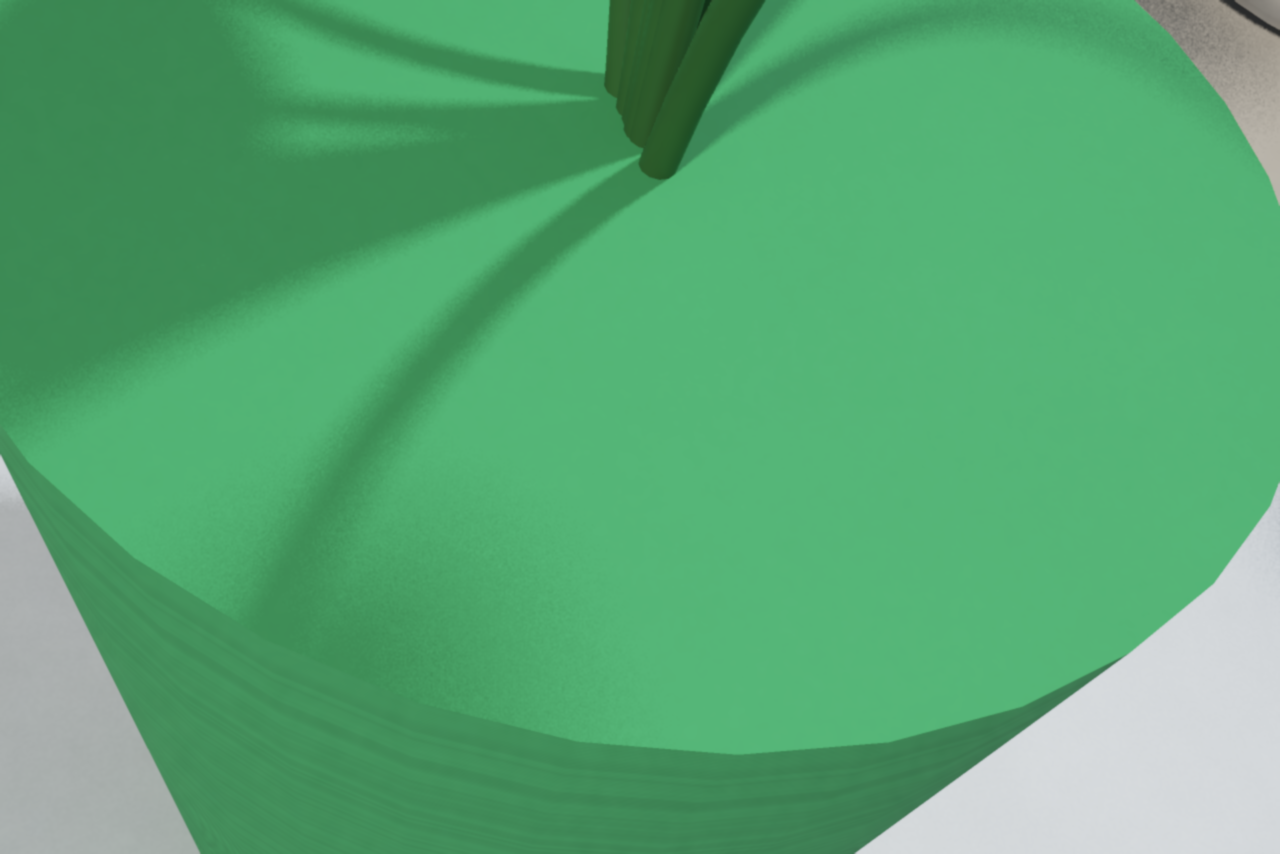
Query: Tell me the distance between the camera and the spot at pixel (246, 557). Report lengths in centimetres. Just the number.
Result: 12.9
Query: Is the spot at pixel (150, 524) set back farther from the camera than the spot at pixel (341, 160)? Reply YES or NO.
Result: NO
Query: What distance is the spot at pixel (308, 797) from the camera at? Report lengths in centimetres. Just the number.
Result: 15.7
Query: Can you tell how far the spot at pixel (653, 833) is from the camera? Report lengths in centimetres. Just the number.
Result: 14.6
Query: how far the spot at pixel (246, 557) from the spot at pixel (150, 524)
Report lengths in centimetres. Just the number.
Result: 0.8
